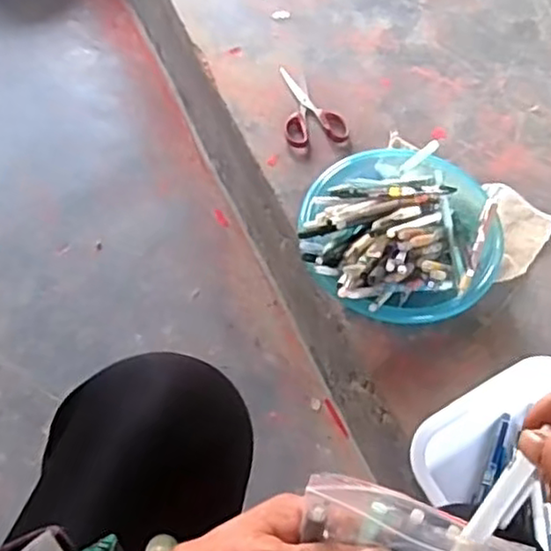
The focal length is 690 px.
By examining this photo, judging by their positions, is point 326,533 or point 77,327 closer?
point 326,533

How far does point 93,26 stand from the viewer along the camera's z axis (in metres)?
1.265

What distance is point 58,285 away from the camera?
0.974 m

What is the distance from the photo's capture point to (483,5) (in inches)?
43.36

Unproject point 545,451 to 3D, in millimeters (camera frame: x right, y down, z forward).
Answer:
(112, 73, 272)

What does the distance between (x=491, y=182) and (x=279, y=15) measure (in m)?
0.421

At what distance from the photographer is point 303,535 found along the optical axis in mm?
338

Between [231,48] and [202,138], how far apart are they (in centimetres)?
16.2

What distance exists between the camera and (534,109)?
3.239 feet

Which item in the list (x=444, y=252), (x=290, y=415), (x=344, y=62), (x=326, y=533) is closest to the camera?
(x=326, y=533)

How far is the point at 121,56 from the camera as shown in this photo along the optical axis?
1224 mm

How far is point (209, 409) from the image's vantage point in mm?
444

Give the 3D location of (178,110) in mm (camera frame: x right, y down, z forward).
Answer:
(-156, -269, 1162)

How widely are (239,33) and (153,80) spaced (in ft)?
0.734

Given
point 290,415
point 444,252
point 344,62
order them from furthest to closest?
point 344,62 > point 290,415 > point 444,252

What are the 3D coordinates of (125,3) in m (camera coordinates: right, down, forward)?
(-0.262, -0.482, 1.274)

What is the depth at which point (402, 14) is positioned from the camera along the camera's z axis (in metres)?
1.072

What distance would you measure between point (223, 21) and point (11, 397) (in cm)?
60.1

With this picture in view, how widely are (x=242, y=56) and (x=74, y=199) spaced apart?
1.054 ft

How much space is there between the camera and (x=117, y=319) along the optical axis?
0.957m

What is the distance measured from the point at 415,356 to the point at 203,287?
356 mm

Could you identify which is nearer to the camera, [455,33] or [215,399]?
[215,399]

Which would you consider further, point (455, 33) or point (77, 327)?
point (455, 33)
